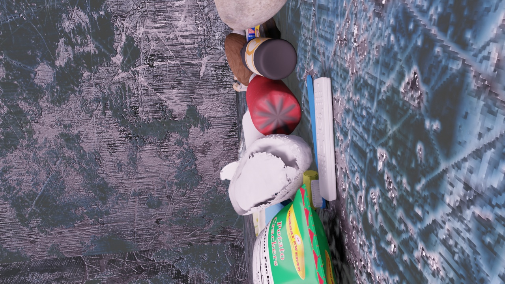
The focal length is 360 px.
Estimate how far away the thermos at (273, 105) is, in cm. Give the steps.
Edges: (264, 77), (264, 135)
True size parallel to the image plane ≈ 9.9 cm
Size in pixels = 135 - 77 = 58 px
Distance from the camera = focal length * true size / size in pixels = 360 * 9.9 / 58 = 61.4 cm
